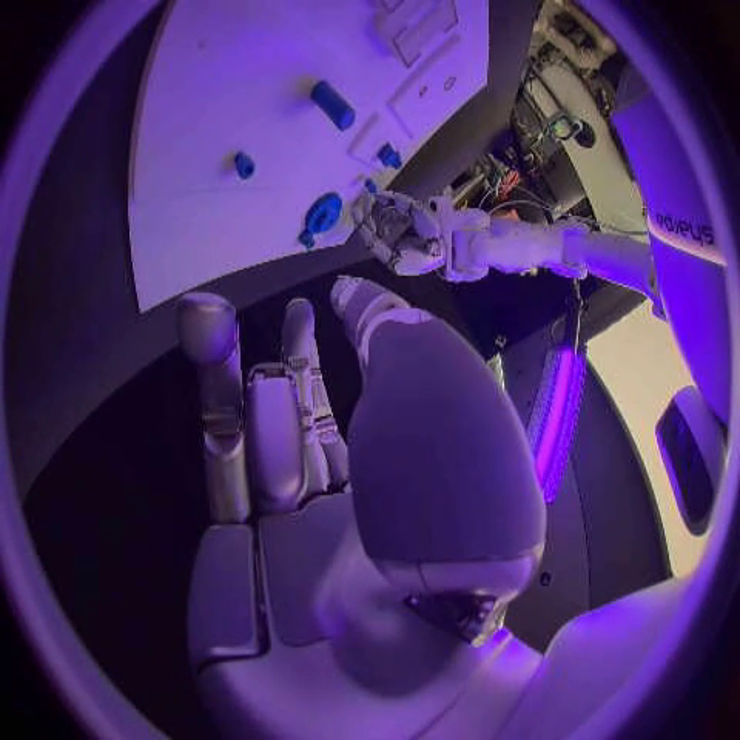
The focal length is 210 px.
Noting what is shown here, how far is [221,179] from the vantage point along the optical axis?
0.378ft

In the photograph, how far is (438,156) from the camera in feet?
1.130

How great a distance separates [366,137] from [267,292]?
26.8 centimetres

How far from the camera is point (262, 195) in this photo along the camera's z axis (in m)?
0.166

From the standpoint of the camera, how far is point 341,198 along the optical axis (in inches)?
10.97

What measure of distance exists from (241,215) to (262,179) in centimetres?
3.7

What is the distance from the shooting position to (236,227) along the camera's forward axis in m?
0.172

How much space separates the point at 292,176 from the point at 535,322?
3.472m

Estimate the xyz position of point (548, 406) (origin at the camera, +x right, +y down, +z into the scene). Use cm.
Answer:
(54.5, 8.7, 46.8)

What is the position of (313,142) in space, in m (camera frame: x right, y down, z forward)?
(-0.050, -0.179, 0.154)

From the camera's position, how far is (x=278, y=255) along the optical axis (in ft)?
0.921

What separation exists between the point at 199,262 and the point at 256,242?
7.6 centimetres

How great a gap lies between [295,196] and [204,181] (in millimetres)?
120

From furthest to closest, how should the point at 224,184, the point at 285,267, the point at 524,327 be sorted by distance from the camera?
the point at 524,327, the point at 285,267, the point at 224,184

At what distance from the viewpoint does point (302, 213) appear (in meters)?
0.243

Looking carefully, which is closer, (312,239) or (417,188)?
(312,239)

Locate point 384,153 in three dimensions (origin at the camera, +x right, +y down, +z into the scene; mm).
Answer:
(27, -233, 220)

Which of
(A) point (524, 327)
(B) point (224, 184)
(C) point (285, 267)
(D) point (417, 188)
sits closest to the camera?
(B) point (224, 184)

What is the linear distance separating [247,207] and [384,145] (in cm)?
19.1

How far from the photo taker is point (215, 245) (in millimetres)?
166

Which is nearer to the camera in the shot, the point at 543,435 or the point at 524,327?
the point at 543,435

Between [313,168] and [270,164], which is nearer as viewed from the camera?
[270,164]

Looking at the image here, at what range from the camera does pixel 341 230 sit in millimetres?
379
